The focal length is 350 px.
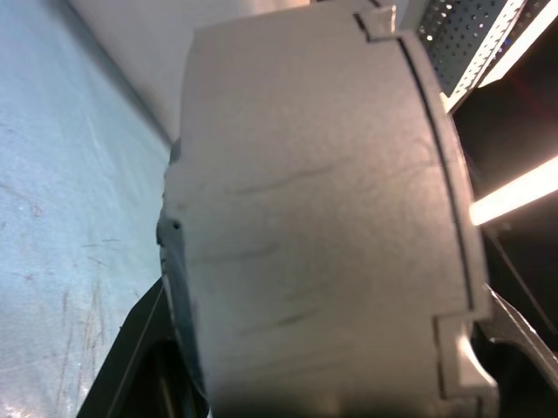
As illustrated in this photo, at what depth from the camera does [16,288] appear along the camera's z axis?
0.16 metres

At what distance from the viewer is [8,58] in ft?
0.85

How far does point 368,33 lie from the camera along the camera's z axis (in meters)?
0.06

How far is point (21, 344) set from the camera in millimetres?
151

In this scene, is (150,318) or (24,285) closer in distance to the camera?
(150,318)

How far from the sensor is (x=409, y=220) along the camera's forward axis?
0.06m

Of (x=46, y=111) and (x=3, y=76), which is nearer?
(x=3, y=76)

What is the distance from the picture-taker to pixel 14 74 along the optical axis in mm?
258

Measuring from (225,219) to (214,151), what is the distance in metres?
0.01

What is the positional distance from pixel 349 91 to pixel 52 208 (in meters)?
0.23

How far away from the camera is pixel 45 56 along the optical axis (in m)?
0.34

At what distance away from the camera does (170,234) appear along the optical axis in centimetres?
6.1

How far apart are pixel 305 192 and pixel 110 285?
239 millimetres

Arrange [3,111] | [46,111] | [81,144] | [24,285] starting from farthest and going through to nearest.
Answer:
[81,144], [46,111], [3,111], [24,285]

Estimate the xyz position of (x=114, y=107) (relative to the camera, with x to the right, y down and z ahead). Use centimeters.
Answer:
(-24.2, -15.2, 50.0)

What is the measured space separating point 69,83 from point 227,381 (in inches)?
16.25

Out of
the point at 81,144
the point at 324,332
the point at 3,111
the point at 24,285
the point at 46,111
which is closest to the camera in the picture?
the point at 324,332

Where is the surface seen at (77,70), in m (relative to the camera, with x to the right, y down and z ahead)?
(-0.245, -0.169, 0.410)

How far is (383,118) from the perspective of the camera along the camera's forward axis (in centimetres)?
5.9

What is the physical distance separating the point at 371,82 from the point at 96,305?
224mm

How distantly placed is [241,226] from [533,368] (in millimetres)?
59

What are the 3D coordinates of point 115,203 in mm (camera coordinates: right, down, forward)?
(-161, -8, 336)

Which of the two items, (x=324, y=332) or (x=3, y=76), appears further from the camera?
(x=3, y=76)
